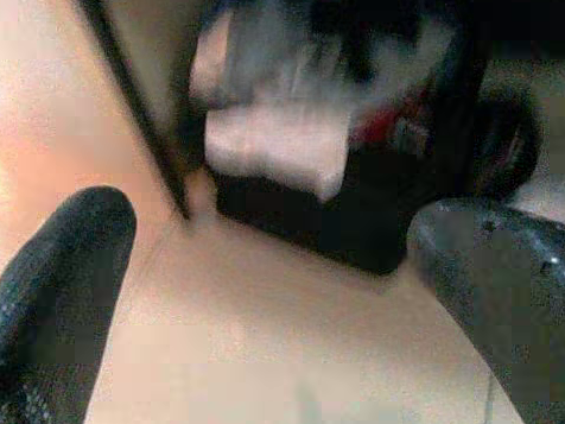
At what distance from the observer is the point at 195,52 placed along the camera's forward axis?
76.9 cm

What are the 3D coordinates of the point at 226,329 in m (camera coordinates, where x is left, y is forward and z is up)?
(0.092, 0.793, -0.191)

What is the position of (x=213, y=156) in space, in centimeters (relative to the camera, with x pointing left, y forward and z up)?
(9.9, 68.3, 8.0)

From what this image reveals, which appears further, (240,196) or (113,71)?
(240,196)

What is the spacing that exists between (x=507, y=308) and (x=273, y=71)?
2.187 feet

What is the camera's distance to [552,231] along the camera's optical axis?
0.07 metres

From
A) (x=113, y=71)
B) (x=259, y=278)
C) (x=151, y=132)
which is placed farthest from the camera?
(x=259, y=278)

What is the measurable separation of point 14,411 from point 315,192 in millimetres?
617

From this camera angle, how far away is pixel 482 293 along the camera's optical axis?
86 millimetres

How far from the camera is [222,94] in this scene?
0.74 meters

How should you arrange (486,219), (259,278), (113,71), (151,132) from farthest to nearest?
(259,278)
(151,132)
(113,71)
(486,219)

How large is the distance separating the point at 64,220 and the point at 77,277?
12 millimetres

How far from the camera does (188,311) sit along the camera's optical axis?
81.1 cm

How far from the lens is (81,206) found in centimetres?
8.2

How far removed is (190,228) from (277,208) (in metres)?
0.22

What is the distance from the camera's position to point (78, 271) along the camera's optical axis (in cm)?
7.2

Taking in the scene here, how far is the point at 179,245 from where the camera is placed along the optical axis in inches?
34.71

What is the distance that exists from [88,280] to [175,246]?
824 mm

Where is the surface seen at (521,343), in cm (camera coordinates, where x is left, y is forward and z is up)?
(-3.6, 7.8, -2.0)

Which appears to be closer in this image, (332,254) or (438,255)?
(438,255)

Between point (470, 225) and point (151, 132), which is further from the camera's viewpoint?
point (151, 132)

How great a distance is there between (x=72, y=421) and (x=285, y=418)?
0.68 meters

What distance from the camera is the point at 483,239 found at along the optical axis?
8.4 cm
